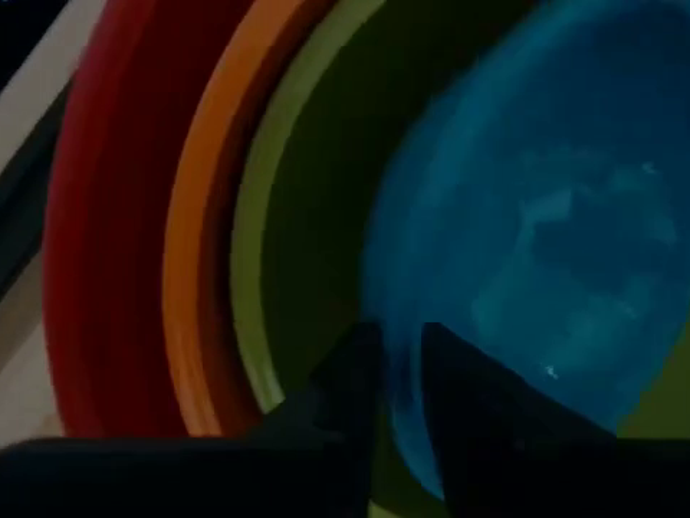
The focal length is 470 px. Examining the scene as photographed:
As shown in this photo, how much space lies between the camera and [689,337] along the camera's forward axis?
15.6 cm

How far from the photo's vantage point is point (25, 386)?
197 mm

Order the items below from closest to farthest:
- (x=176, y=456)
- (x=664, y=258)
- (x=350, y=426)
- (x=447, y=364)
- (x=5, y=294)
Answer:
1. (x=176, y=456)
2. (x=350, y=426)
3. (x=447, y=364)
4. (x=664, y=258)
5. (x=5, y=294)

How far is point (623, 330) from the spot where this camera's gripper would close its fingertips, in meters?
0.088

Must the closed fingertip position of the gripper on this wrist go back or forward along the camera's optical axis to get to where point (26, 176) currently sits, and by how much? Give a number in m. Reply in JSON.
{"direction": "forward", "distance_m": 0.057}

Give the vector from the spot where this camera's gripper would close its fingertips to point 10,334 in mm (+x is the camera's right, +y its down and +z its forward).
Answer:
(-150, 10, 83)

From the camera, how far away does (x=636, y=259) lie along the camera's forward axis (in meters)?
0.146

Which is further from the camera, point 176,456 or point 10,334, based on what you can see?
point 10,334

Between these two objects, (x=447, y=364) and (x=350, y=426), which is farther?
(x=447, y=364)

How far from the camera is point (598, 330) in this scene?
5.87 inches

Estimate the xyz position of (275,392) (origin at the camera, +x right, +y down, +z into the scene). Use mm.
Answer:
(-17, 33, 114)

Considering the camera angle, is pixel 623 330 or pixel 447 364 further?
pixel 623 330

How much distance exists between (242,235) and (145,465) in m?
0.075

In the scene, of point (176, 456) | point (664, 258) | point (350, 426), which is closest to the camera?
point (176, 456)

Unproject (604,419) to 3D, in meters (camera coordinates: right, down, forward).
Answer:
(0.087, 0.054, 0.151)

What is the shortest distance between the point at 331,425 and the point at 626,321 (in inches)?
5.15

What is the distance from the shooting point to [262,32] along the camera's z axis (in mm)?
92

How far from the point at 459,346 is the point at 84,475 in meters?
0.068

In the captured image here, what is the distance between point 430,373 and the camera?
0.092m

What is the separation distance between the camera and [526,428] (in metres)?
0.059

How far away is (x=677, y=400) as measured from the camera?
0.501 ft

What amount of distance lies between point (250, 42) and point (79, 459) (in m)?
0.081

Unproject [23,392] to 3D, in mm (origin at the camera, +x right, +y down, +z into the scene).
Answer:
(-133, 55, 197)

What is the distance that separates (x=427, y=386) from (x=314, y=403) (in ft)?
0.116

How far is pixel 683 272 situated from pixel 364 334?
0.121 metres

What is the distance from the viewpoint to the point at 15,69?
0.528 ft

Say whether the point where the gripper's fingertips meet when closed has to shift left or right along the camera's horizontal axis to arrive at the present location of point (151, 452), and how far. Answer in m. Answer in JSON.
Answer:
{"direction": "left", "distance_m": 0.030}
